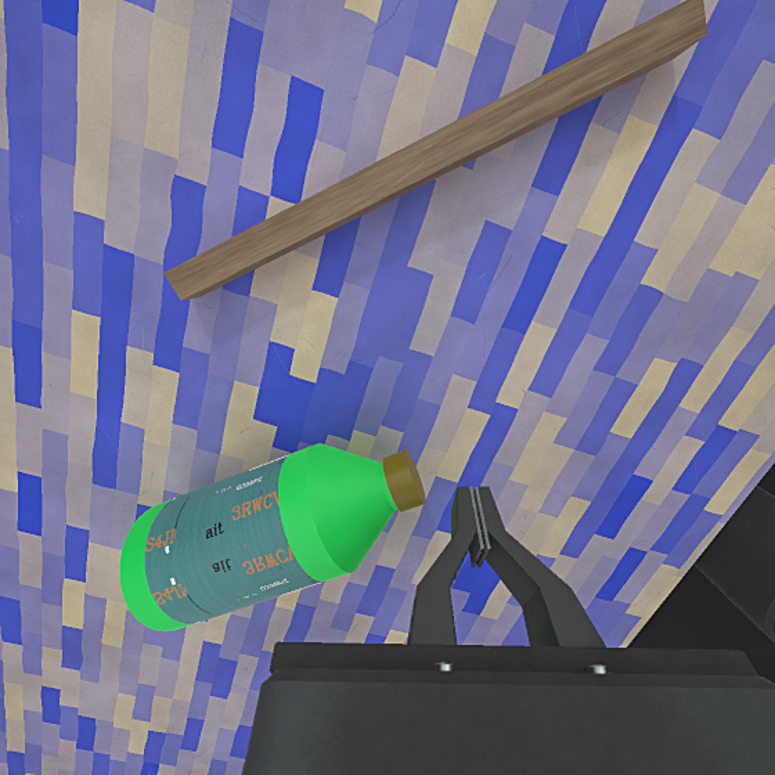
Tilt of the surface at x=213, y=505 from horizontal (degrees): 67
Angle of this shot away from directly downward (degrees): 19
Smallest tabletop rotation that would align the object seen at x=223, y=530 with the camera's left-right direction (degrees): 22
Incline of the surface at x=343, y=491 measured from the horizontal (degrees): 54
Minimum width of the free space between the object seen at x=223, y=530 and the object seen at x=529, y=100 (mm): 94
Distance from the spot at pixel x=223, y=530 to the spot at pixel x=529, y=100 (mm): 234
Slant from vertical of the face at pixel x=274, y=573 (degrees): 87
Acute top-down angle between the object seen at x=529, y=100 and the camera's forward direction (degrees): 67
